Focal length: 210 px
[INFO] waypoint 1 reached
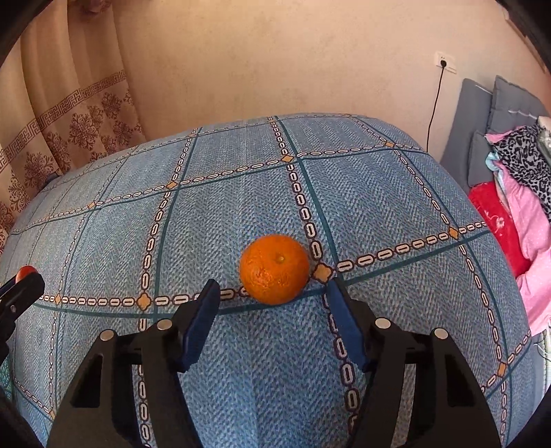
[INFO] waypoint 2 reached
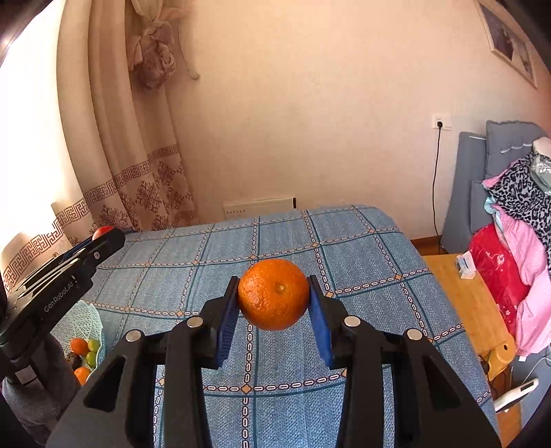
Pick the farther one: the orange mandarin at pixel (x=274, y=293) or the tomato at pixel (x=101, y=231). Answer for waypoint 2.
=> The tomato
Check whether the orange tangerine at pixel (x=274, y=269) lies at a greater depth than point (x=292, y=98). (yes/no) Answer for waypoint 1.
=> No
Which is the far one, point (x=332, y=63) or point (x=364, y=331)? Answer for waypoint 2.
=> Point (x=332, y=63)
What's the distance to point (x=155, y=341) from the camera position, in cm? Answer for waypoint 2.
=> Roughly 6.5 cm
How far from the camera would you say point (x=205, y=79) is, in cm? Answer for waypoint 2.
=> Roughly 83.1 cm
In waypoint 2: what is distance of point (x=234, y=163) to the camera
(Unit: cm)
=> Roughly 107.6 cm
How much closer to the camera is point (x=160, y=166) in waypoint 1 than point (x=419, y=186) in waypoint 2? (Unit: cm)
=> 83.4 cm
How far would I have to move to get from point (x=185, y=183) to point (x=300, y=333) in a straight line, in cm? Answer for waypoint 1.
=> Roughly 18.1 cm
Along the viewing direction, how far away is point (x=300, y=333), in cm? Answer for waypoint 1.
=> Roughly 10.6 cm
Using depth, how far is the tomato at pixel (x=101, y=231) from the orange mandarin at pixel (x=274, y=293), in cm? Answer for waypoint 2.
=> Roughly 16.1 cm
